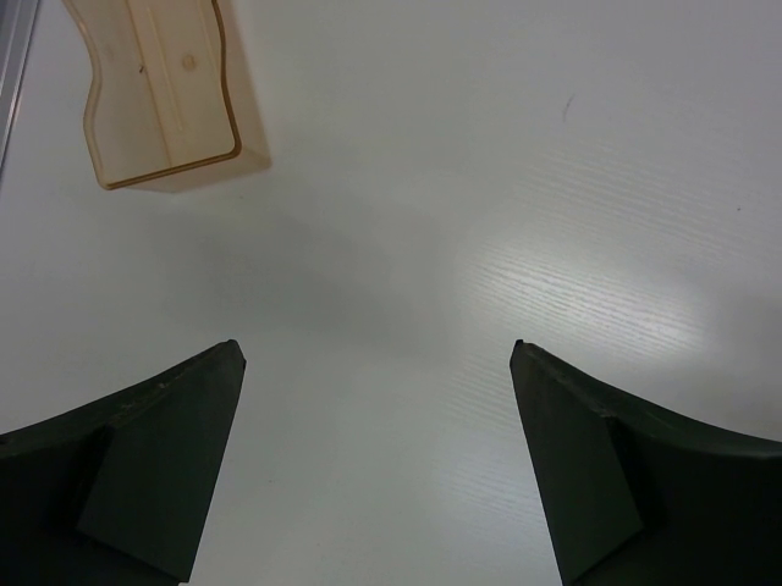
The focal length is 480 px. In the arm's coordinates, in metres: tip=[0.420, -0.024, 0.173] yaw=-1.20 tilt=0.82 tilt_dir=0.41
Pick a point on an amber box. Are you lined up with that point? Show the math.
Amber box: at (165, 92)
Where the gripper would land if it went straight down: (393, 309)
Gap right in the image: about -0.145 m
Gap up in the image: about 0.140 m
Image right, in the arm's axes = (cos(yaw), sin(yaw)) = (cos(-1.20), sin(-1.20)) = (0.362, -0.932)
Image up, in the arm's axes = (-sin(yaw), cos(yaw)) = (0.932, 0.362)
Move = gap right * image right + gap up * image up = -0.145 * (0.362, -0.932) + 0.140 * (0.932, 0.362) = (0.078, 0.186) m
New position = tip + move = (0.420, -0.024) + (0.078, 0.186) = (0.498, 0.162) m
Length of the move = sqrt(0.078^2 + 0.186^2) = 0.202 m
Lined up (within 0.02 m)? 0.202 >= 0.02, so no
